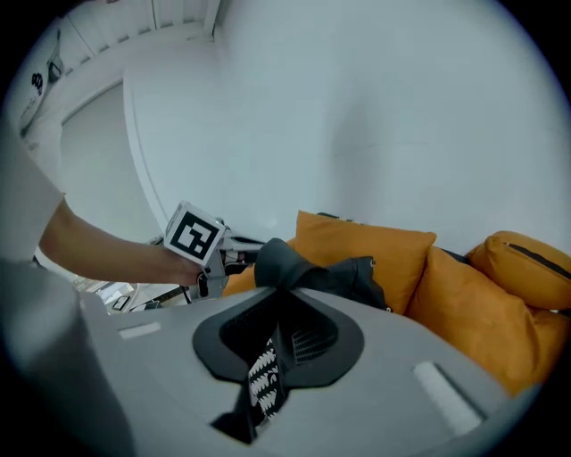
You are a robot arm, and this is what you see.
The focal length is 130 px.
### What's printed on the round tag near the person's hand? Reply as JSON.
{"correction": "the tag by the hand is on a square face, not a round one", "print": "black and white fiducial-style marker"}

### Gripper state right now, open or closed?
Looks closed on something black

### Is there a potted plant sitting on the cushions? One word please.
No

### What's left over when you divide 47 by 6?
The remainder is 5, since 6 times 7 is 42.

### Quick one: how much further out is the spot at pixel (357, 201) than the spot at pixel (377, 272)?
~195 millimetres.

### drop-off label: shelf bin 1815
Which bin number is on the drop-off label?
Bin 1815

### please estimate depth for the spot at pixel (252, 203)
~1366 millimetres.

